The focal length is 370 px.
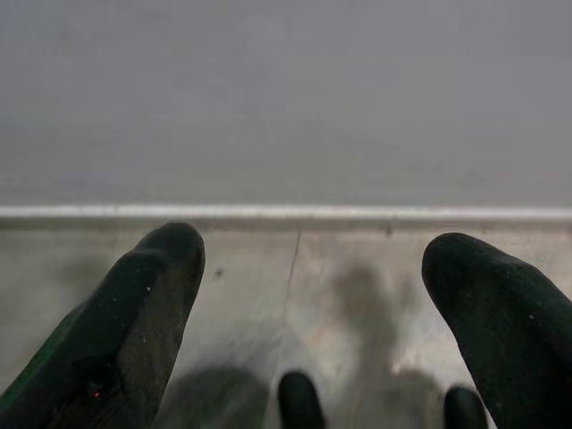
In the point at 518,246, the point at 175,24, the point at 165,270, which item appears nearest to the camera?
the point at 165,270

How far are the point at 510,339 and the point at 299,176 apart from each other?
46.3cm

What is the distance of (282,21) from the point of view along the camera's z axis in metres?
0.272

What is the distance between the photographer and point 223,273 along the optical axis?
694 mm

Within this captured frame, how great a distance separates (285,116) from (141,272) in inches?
13.23

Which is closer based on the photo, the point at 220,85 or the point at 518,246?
the point at 220,85

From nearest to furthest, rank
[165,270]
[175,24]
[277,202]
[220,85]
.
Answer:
[165,270], [175,24], [220,85], [277,202]

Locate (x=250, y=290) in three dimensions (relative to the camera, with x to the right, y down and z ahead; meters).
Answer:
(-0.075, 0.146, 0.687)

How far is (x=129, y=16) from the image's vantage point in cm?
26.8

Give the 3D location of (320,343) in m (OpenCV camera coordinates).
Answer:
(0.054, 0.237, 0.662)

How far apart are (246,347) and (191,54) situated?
513 millimetres

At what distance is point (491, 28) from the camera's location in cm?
27.8

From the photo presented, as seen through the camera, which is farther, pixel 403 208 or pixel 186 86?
pixel 403 208

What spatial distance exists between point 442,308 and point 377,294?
0.624m

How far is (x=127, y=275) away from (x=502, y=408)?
78 millimetres

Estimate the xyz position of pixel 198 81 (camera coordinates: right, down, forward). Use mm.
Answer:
(-84, -121, 334)

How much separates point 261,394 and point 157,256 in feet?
2.079

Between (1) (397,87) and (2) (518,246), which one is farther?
(2) (518,246)

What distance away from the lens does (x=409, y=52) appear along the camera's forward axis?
0.989 feet

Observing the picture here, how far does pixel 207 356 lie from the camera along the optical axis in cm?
64.8

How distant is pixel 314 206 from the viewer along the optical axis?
64.0 centimetres

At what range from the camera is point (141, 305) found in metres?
0.064

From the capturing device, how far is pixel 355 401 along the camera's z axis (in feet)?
2.076
